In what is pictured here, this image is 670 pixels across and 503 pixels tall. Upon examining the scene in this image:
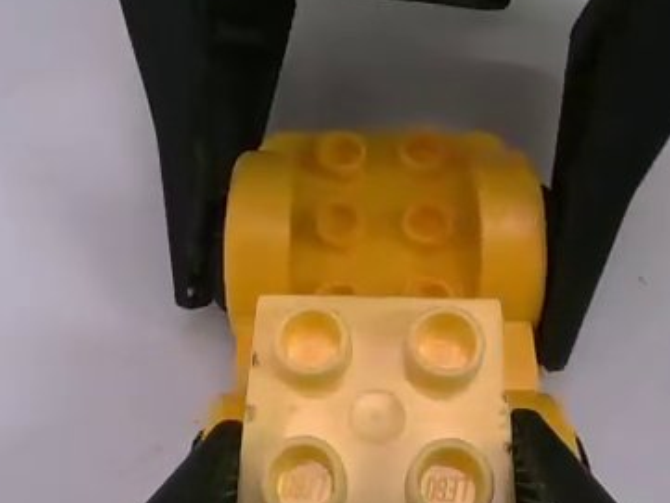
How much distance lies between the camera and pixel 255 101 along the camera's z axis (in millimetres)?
149

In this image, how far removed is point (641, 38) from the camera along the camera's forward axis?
0.337 feet

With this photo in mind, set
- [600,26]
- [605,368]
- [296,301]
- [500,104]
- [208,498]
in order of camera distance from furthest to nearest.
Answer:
[500,104] > [605,368] > [600,26] > [296,301] > [208,498]

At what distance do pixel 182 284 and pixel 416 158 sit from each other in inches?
1.92

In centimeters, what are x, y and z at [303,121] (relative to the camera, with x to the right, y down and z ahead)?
(-0.8, -3.2, 17.6)

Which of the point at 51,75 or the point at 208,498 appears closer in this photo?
the point at 208,498

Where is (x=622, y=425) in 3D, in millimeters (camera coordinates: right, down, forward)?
(55, 33, 139)

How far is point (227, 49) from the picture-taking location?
13.0cm

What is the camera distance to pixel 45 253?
0.523 ft

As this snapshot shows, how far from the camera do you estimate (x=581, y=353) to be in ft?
0.479

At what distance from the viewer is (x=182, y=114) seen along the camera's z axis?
0.400 feet

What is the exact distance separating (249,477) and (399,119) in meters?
0.110

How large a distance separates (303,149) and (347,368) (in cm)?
5.6

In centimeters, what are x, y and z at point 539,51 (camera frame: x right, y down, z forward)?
(5.4, -5.3, 18.6)

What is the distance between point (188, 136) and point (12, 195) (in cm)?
6.5

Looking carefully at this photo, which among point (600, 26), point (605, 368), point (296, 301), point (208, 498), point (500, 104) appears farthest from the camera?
point (500, 104)

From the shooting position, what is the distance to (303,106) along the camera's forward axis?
17.8cm

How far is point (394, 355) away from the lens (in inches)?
3.57

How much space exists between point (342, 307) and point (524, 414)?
26 millimetres

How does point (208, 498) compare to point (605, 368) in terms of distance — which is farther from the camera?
point (605, 368)

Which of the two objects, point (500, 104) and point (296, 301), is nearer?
point (296, 301)

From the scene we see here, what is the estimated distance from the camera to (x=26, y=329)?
0.496 feet
